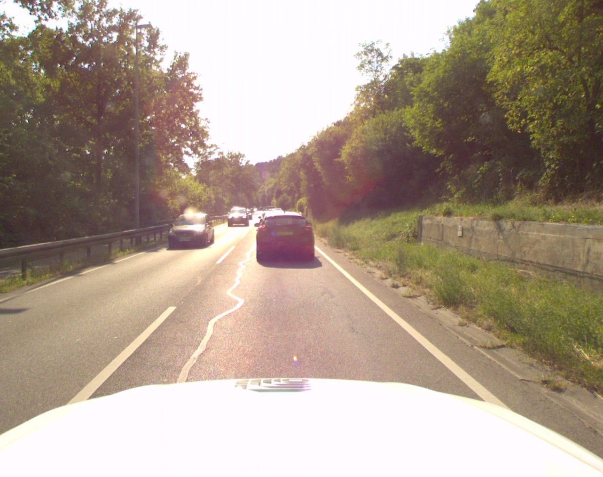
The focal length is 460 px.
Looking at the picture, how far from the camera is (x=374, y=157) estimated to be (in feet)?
89.4

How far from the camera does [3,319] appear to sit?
21.1 feet

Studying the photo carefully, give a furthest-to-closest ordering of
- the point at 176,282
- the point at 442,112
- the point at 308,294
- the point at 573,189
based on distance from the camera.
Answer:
the point at 442,112 → the point at 573,189 → the point at 176,282 → the point at 308,294

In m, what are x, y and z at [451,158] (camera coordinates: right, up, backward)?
(6.53, 3.50, -20.39)

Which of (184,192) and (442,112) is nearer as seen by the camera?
(442,112)

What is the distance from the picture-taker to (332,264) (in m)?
12.7

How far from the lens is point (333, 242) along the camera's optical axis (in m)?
18.4

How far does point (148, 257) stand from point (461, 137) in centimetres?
1222

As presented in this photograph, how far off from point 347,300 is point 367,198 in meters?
23.9

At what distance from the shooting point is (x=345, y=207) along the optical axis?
1543 inches

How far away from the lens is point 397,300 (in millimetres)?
7794

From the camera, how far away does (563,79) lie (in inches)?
390

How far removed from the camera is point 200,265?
12704mm

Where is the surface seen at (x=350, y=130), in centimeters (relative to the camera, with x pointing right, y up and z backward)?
(371, 835, -3537)

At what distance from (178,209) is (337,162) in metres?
18.5

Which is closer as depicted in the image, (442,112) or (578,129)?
(578,129)

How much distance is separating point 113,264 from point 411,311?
9.74m

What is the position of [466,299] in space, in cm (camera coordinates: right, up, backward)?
(254, -93, -744)

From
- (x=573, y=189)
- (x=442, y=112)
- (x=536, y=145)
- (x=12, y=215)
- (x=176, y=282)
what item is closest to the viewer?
(x=176, y=282)

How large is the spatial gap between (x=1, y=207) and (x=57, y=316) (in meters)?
10.7

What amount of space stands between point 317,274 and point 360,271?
45.2 inches

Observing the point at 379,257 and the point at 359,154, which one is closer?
the point at 379,257

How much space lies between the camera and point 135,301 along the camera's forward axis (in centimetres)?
763
